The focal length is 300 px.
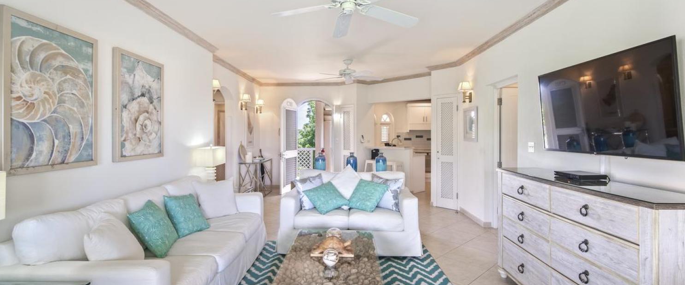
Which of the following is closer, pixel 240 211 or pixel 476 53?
pixel 240 211

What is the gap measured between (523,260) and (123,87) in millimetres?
3597

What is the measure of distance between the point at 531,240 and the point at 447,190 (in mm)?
3143

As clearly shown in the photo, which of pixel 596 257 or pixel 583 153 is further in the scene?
pixel 583 153

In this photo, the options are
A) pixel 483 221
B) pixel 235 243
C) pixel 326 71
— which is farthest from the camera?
pixel 326 71

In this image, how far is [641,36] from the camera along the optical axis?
6.22 feet

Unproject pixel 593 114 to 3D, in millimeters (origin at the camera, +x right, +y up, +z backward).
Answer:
(1708, 192, -2040)

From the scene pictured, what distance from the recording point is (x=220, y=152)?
4.05 metres

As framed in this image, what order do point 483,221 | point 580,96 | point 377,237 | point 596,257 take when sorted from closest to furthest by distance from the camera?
point 596,257 < point 580,96 < point 377,237 < point 483,221

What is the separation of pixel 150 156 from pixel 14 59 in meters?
1.39

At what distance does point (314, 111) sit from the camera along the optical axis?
325 inches

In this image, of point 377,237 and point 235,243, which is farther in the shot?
point 377,237

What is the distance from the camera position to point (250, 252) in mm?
3010

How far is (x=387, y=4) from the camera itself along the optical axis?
9.36 feet

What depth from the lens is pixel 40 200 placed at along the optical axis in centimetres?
197

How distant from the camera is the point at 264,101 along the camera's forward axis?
285 inches

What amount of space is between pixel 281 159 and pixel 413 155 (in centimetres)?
291

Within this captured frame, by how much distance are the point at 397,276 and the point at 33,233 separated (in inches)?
101

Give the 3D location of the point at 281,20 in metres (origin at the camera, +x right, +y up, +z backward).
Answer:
(-0.65, 1.32, -3.25)

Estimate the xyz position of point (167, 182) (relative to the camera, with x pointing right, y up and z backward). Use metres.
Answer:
(-1.89, -0.43, -3.34)

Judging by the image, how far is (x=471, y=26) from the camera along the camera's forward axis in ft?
11.3

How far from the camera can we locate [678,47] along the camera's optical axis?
1.68 metres

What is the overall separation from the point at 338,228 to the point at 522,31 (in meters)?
2.85
